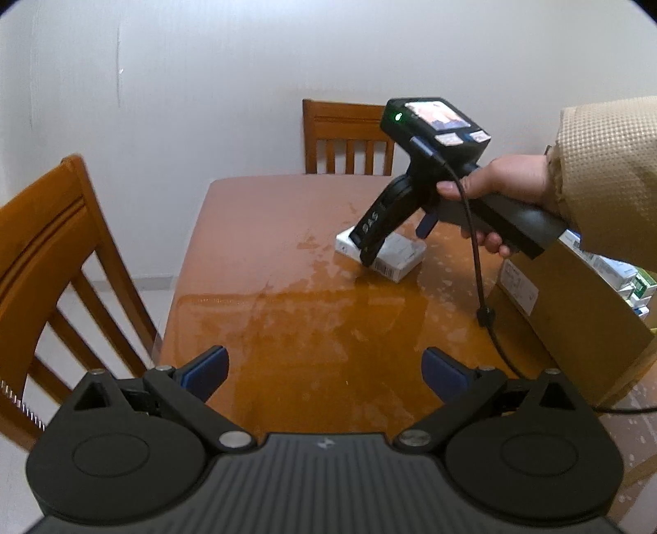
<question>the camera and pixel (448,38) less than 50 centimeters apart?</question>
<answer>no</answer>
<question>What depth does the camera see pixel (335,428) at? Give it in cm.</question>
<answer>Pixel (335,428) sits about 20.2 centimeters away.</answer>
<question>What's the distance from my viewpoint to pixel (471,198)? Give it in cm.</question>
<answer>Approximately 20.9 centimeters.</answer>
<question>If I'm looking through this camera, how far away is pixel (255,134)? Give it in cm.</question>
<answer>Maybe 104.9 centimeters.</answer>
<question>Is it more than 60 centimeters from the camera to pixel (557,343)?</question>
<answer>no</answer>
